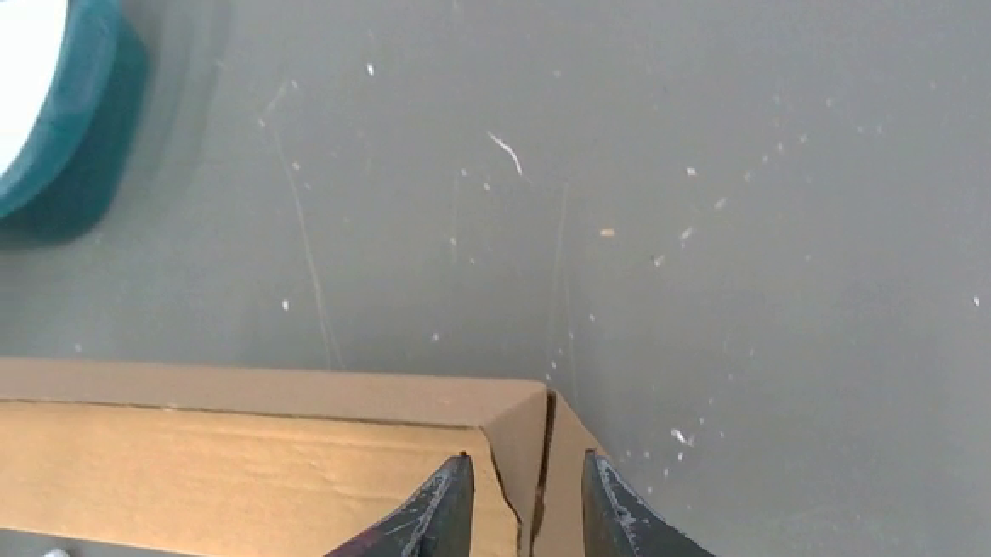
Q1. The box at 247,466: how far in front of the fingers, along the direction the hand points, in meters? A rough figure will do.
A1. 0.03

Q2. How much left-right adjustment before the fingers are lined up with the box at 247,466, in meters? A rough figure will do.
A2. 0.09 left

